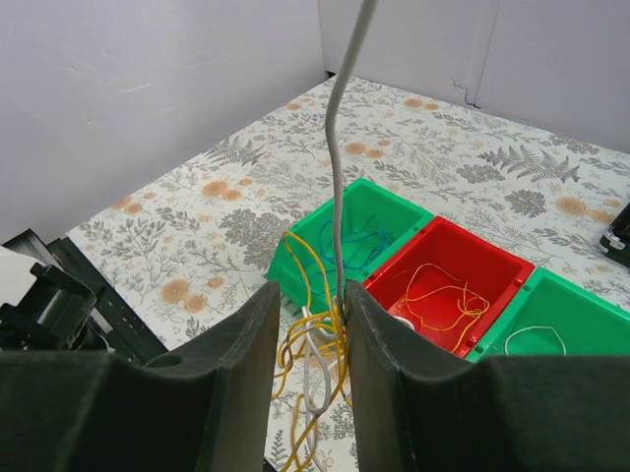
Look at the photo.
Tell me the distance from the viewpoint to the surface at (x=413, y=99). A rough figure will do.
About 82 centimeters.
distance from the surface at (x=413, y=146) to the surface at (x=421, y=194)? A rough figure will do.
About 14 centimeters.
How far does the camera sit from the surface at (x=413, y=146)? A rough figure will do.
About 70 centimeters.
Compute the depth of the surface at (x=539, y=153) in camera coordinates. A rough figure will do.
About 65 centimeters.
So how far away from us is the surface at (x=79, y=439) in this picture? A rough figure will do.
About 3 centimeters.
